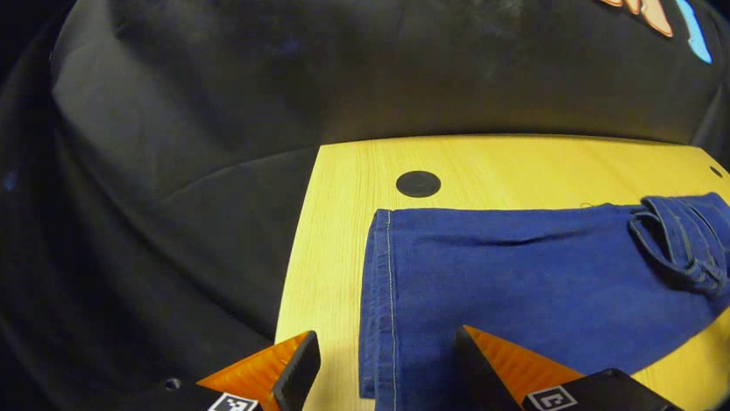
**checking depth order, the jeans at pixel (524, 284) or the wooden table at pixel (340, 249) nearer the camera?**
jeans

**Give me the range from the camera to point (522, 385). Measure in metres. Just the number.**
0.07

**Is point (605, 119) or point (522, 311) the nearer one?**
point (522, 311)

**How far into the scene is point (271, 46), counting from the camera, in metres? Just the number.**
0.29

